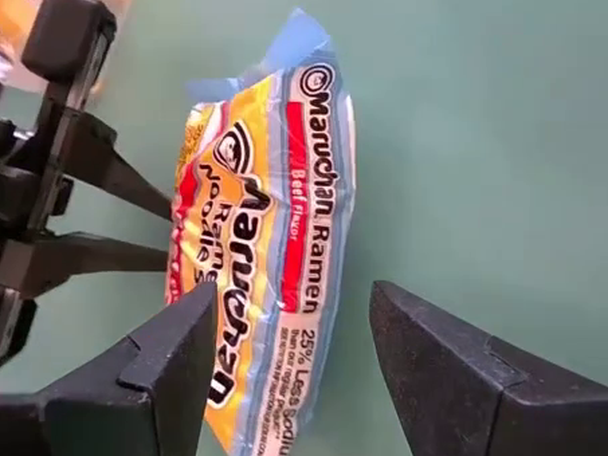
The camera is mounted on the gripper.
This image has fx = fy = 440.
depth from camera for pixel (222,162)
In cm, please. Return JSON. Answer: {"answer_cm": 14.9}
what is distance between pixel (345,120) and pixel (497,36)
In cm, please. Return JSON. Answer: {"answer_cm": 6.4}
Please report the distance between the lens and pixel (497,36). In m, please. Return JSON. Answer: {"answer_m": 0.151}
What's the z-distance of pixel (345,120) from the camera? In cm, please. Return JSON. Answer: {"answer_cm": 13.0}
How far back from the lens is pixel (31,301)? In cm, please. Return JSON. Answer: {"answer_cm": 20.7}
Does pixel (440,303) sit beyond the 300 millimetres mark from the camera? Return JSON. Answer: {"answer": false}
